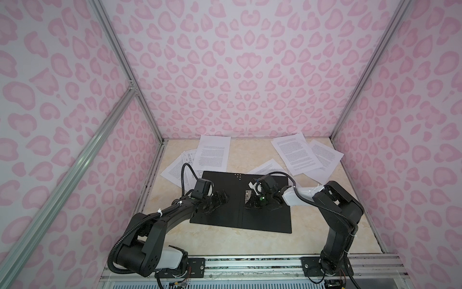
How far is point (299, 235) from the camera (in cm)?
83.6
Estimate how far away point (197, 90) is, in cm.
100.5
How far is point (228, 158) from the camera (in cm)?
112.7
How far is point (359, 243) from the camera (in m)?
0.812
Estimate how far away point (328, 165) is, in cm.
108.8
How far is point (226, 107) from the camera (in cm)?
108.5
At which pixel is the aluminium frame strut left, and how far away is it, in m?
(127, 94), 0.891 m
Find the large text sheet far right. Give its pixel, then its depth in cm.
(296, 152), 115.3 cm
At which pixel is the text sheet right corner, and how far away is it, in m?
(330, 158), 1.118 m
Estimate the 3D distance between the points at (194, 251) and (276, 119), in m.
0.865
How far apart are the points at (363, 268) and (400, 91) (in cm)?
75.9
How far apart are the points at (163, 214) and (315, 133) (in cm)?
109.9
